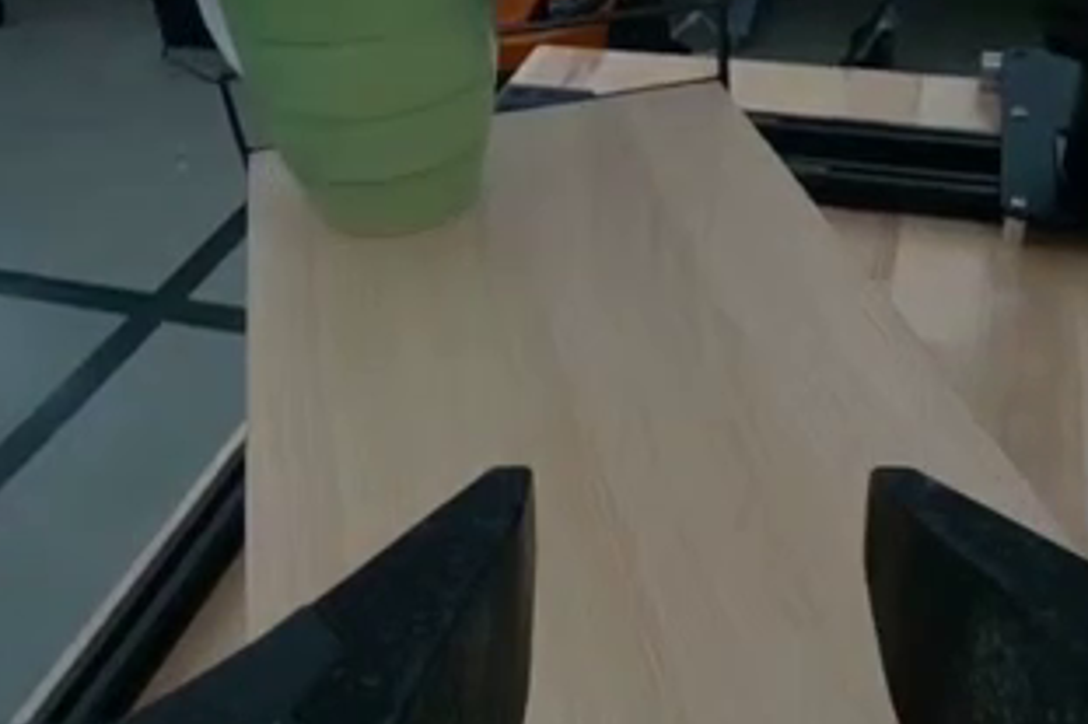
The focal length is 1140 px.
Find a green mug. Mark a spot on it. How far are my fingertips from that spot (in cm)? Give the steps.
Where the fingertips would meet: pixel (721, 530), depth ~ 11.0 cm
Green mug: pixel (341, 1), depth ~ 33.4 cm
Ahead = object depth - fingertip depth = 33.4 - 11.0 = 22.4 cm
Right of the fingertips ~ -9.2 cm
Down from the fingertips ~ -11.7 cm
Straight-line distance = sqrt(ahead**2 + right**2 + down**2) = sqrt(22.4**2 + (-9.2)**2 + (-11.7)**2) = 26.9 cm
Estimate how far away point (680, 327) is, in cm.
33.4
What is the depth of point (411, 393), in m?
0.309
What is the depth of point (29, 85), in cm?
275.0
